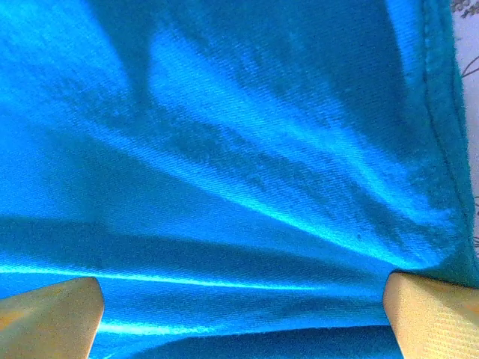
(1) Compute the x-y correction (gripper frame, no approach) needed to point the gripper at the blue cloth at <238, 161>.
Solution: It's 2 mm left and 42 mm up.
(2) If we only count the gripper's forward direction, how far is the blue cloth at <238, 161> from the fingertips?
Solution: About 6 mm along the axis.
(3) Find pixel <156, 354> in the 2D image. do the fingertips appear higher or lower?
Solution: The fingertips are higher in the 2D image.
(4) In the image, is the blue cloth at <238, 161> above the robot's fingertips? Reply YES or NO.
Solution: YES.
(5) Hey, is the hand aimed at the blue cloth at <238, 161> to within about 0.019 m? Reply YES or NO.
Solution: NO
